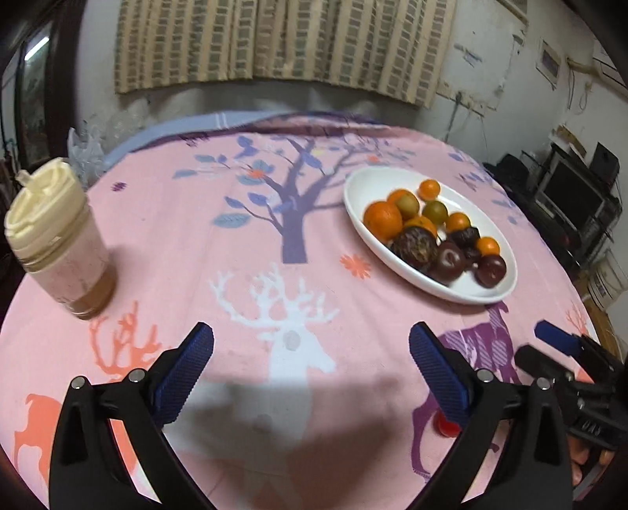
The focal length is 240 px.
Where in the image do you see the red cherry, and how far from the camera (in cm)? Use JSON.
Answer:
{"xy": [446, 428], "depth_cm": 11.9}

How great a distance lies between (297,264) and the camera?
22.5cm

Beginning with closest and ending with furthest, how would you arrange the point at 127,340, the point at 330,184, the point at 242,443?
the point at 242,443 → the point at 127,340 → the point at 330,184

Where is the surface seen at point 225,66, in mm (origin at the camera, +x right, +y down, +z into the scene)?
(-318, -719, 653)

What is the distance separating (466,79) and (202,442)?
1470 millimetres

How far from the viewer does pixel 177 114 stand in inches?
33.55

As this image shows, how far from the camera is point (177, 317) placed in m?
0.17

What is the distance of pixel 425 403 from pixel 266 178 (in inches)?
12.83

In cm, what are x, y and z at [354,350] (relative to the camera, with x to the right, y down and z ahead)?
(3.4, 7.1, 17.4)

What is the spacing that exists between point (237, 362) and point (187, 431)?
0.06 m

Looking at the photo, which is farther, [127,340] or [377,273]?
[377,273]

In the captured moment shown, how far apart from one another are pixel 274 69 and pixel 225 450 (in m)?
1.06

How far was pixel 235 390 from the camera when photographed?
0.458 ft

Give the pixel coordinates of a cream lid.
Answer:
(55, 239)

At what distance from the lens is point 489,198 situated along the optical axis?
1.436 ft

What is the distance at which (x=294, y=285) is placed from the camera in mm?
208

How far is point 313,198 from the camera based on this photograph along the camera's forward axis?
1.006 ft

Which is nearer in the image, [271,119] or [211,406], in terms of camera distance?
[211,406]

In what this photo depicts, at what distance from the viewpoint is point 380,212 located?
228 mm
